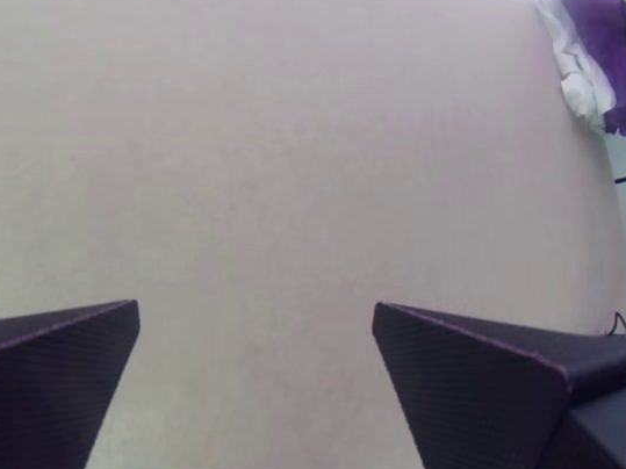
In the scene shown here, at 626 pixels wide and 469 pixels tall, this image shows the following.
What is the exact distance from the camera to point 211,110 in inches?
9.85

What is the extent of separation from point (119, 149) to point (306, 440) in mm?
232

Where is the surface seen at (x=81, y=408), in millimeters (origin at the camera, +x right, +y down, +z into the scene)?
(-48, 39, 71)

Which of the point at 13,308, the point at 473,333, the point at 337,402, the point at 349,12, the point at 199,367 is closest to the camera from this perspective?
the point at 473,333

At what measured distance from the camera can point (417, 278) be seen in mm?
323

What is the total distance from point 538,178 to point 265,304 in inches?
15.61

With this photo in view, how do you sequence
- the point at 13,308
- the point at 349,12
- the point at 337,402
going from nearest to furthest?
1. the point at 13,308
2. the point at 337,402
3. the point at 349,12

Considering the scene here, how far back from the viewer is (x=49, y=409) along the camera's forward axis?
0.058m

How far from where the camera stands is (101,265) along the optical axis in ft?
0.676

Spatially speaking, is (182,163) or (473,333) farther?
(182,163)

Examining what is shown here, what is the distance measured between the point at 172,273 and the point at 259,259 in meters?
0.057

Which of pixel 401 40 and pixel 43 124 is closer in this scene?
pixel 43 124

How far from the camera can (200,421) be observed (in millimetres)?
224

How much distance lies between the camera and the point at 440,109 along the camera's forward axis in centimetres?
36.7

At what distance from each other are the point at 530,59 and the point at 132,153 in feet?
1.886

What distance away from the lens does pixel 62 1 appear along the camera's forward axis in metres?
0.202

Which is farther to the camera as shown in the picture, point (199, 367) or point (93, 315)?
point (199, 367)

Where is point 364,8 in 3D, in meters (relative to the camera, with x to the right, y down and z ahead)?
(0.055, -0.213, 0.337)

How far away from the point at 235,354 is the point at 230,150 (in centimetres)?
13.2

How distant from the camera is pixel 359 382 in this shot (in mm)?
284

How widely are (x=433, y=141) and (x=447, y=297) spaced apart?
0.465ft

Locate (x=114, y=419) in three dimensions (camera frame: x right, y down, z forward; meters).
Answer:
(-0.113, 0.112, 0.198)

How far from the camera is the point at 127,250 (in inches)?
8.44
